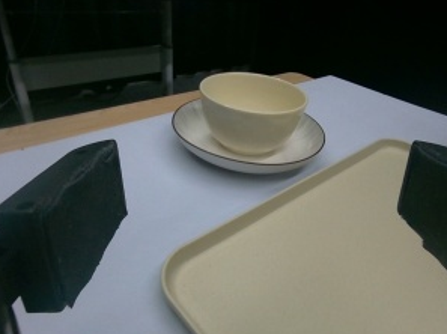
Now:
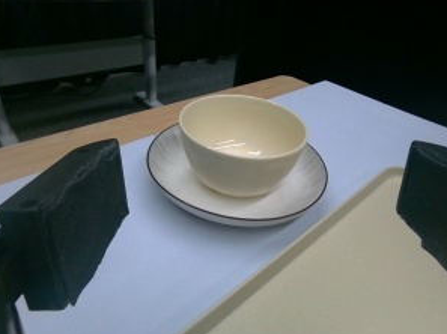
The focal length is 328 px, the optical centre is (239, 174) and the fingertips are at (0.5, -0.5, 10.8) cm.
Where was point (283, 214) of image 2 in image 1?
[285, 161]
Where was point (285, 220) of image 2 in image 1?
[286, 168]
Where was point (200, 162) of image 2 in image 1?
[217, 121]
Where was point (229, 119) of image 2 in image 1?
[242, 89]
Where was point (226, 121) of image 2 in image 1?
[239, 90]
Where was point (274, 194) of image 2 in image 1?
[279, 154]
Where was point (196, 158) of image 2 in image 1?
[214, 118]
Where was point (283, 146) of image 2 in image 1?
[286, 107]
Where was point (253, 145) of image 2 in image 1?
[261, 107]
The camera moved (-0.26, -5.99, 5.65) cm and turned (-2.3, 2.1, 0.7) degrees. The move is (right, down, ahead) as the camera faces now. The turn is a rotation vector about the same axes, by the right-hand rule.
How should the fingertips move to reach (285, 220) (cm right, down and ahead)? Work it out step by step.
Match in image 1: (286, 168)
Lens distortion: small
With the camera's turn undone = (286, 168) rotated by (2.3, -2.1, -0.7) degrees = (274, 154)
Disparity in y = 154 − 220 = -66 px
Pixels from centre = 154 − 174 = -20 px
Depth = (focal length × move down − pixels from centre × move ahead) ÷ disparity = (328 × (-5.99) − (-20) × 5.65) ÷ (-66) = (-1964.72 − (-113)) ÷ (-66) = -1851.72 ÷ (-66) = 28.1 cm
Right of the camera = (x − centre x) × depth ÷ focal length = (285 − 239) × 28.1 ÷ 328 = 3.9 cm
Down from the camera = (y − centre y) × depth ÷ focal length = (220 − 174) × 28.1 ÷ 328 = 3.9 cm
Offset = (right, down, depth) − fingertips = (3.9, 3.9, 28.1) − (0.5, -0.5, 10.8) = (3.4, 4.4, 17.3) cm
Would the fingertips close on that exact spot? no
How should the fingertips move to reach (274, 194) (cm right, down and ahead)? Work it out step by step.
Match in image 1: (279, 154)
Lens distortion: small
With the camera's turn undone = (279, 154) rotated by (2.3, -2.1, -0.7) degrees = (267, 140)
Disparity in y = 140 − 194 = -54 px
Pixels from centre = 140 − 174 = -34 px
Depth = (focal length × move down − pixels from centre × move ahead) ÷ disparity = (328 × (-5.99) − (-34) × 5.65) ÷ (-54) = (-1964.72 − (-192.1)) ÷ (-54) = -1772.62 ÷ (-54) = 32.8 cm
Right of the camera = (x − centre x) × depth ÷ focal length = (274 − 239) × 32.8 ÷ 328 = 3.5 cm
Down from the camera = (y − centre y) × depth ÷ focal length = (194 − 174) × 32.8 ÷ 328 = 2.0 cm
Offset = (right, down, depth) − fingertips = (3.5, 2.0, 32.8) − (0.5, -0.5, 10.8) = (3.0, 2.5, 22.0) cm
Would the fingertips close on that exact spot? no
